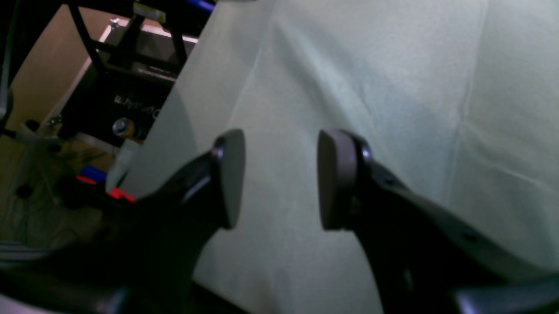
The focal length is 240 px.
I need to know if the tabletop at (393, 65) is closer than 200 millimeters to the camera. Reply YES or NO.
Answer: NO.
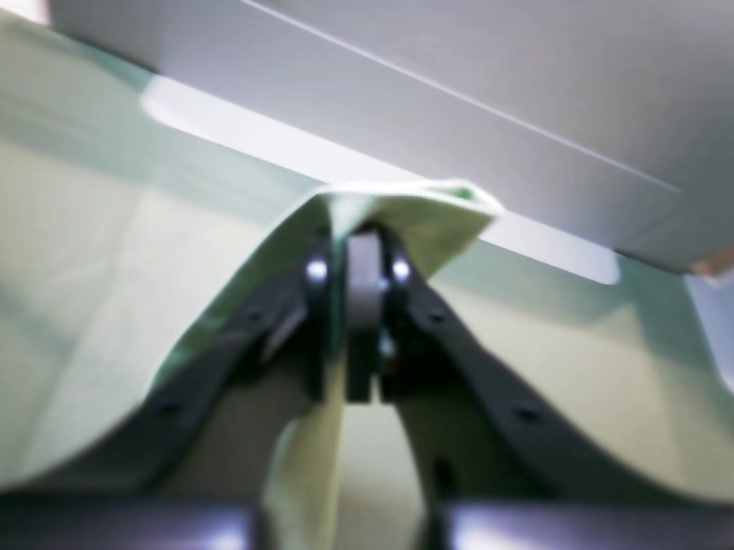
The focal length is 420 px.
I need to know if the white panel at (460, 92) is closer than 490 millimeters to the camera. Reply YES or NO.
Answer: YES.
